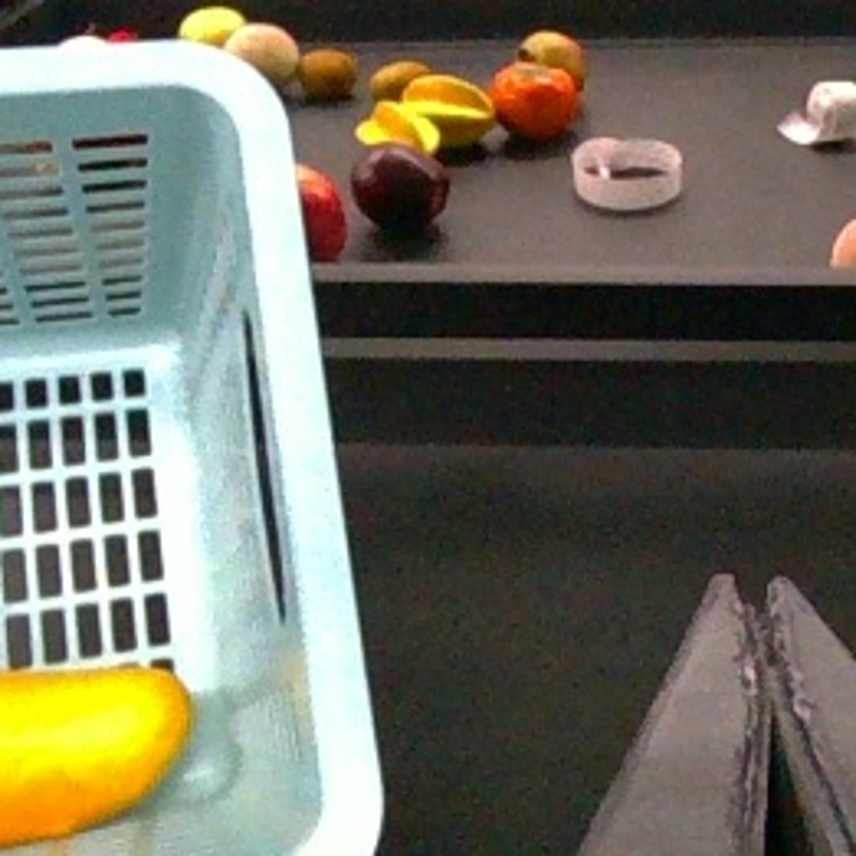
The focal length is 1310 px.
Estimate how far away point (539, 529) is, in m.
0.792
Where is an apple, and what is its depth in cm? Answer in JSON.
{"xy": [329, 201], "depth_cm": 105.0}
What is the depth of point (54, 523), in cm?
56.2
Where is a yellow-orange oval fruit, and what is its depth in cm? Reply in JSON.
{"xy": [1, 759], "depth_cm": 47.3}
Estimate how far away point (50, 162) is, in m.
0.455
